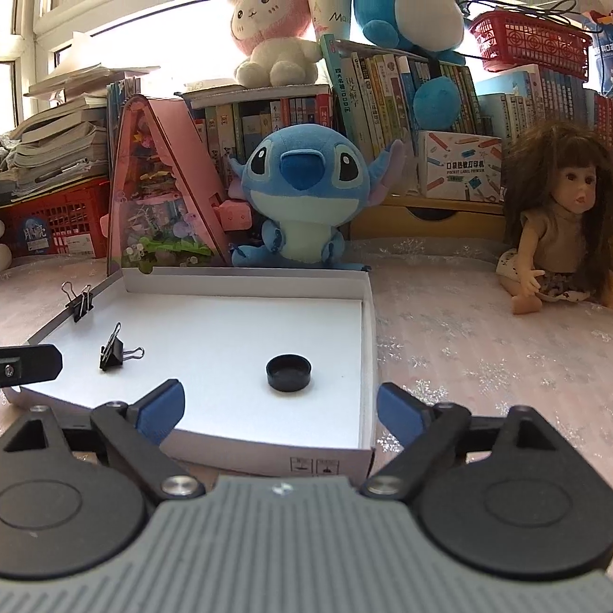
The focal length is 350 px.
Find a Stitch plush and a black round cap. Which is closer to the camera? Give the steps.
Stitch plush: at (305, 177), depth ≈ 35.3 cm
Black round cap: at (289, 373), depth ≈ 26.0 cm
Depths: 26.0 < 35.3
Closer to the camera: black round cap
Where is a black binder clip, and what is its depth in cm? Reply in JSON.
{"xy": [113, 356], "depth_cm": 28.2}
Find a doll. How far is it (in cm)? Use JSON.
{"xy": [564, 184], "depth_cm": 29.6}
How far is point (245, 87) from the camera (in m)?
0.461
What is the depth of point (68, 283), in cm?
45.9
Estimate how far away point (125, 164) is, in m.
0.376
